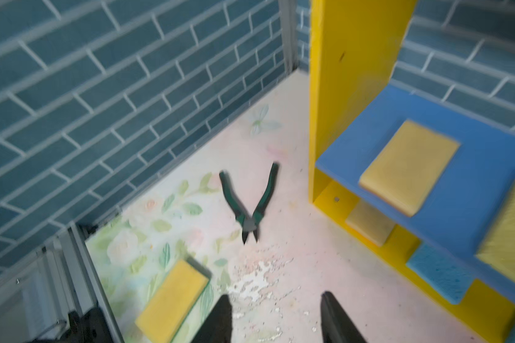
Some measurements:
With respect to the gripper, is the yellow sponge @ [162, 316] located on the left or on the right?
left
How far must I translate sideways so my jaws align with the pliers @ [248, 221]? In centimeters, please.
left by 4.6 centimeters
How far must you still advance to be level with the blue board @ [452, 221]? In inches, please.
5.4 inches
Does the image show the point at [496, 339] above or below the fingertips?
below
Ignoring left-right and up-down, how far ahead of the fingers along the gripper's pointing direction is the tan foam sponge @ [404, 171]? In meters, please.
0.175 meters
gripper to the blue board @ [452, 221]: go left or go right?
right
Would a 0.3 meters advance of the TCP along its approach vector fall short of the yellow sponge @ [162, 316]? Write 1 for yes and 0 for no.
0
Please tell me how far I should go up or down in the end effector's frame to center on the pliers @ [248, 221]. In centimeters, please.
down by 16.3 centimeters
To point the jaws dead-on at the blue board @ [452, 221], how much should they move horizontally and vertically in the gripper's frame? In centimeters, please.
right by 21.2 centimeters, then down by 5.8 centimeters
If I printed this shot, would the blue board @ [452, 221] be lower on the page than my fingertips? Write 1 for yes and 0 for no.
0
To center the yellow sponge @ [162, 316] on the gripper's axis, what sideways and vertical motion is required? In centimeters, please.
left by 18.7 centimeters, then down by 25.9 centimeters
